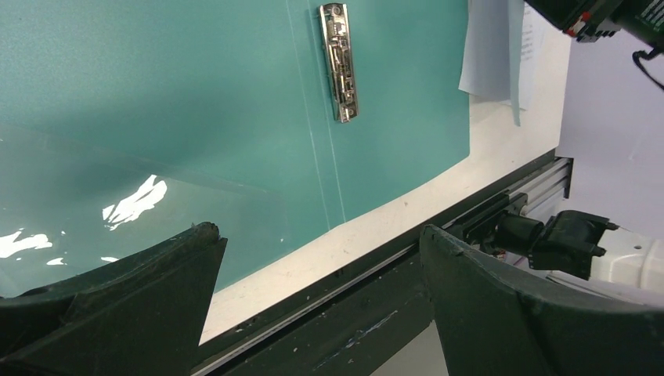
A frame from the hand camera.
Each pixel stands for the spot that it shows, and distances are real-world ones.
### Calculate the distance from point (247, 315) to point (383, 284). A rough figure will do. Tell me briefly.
Roughly 7 inches.

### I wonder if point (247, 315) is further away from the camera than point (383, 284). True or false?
False.

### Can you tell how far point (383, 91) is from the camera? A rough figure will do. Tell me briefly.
Roughly 14 inches from the viewpoint.

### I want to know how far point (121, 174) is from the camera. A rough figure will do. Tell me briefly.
Maybe 9 inches.

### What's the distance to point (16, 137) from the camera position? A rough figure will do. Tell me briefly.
7 inches from the camera.

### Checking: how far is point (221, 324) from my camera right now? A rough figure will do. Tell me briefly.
That's 11 inches.

